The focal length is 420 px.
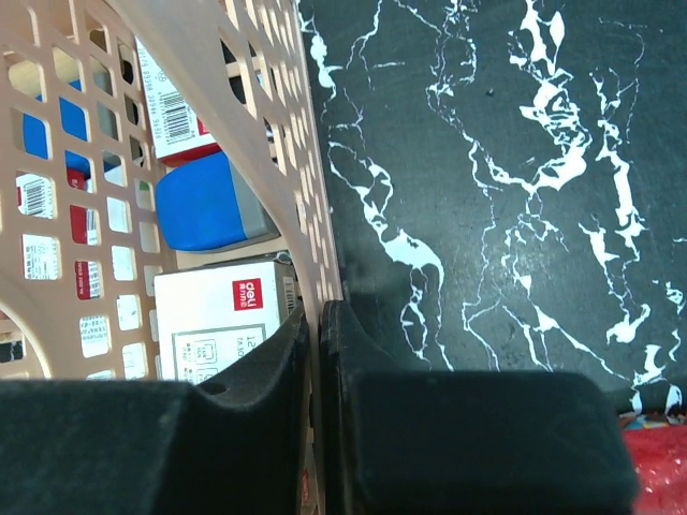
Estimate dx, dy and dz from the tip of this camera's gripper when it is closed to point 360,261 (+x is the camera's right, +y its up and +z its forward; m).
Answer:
(0.016, 0.017, 0.059)

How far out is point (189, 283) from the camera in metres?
0.173

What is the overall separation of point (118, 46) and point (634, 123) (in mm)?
235

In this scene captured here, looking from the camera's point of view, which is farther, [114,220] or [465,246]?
[465,246]

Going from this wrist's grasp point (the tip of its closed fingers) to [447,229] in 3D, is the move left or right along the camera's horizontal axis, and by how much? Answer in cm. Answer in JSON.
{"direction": "right", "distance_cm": 5.7}

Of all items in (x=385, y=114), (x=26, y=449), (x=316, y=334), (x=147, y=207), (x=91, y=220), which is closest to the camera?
(x=26, y=449)

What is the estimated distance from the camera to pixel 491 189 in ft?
0.659

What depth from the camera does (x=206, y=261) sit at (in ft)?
0.658

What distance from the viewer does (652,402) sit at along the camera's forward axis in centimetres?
18.6

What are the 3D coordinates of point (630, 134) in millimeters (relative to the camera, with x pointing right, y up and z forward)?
(132, 58, 193)

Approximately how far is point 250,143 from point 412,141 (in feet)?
0.389

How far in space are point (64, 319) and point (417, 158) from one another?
0.530ft

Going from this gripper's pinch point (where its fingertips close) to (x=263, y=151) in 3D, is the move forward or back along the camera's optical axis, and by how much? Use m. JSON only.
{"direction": "back", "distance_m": 0.034}

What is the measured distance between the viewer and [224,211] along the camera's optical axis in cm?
18.3

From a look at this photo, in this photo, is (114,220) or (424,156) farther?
(424,156)

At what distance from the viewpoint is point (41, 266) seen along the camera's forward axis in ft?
0.450

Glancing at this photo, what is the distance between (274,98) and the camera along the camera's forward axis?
0.137 meters

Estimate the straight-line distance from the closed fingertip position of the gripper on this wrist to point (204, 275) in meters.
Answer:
0.055

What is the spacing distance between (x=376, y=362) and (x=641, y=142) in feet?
0.599

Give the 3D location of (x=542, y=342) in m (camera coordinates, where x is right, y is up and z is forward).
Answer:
(0.092, -0.038, 0.194)

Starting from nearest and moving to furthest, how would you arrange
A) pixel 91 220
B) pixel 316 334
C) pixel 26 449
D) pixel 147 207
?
pixel 26 449, pixel 316 334, pixel 91 220, pixel 147 207

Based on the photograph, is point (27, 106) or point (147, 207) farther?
point (147, 207)

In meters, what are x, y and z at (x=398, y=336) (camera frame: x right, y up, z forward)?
(0.026, -0.036, 0.204)

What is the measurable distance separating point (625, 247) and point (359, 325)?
14.7 centimetres

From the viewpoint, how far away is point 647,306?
188 mm

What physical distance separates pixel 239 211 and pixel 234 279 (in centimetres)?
3.1

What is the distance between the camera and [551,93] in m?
0.199
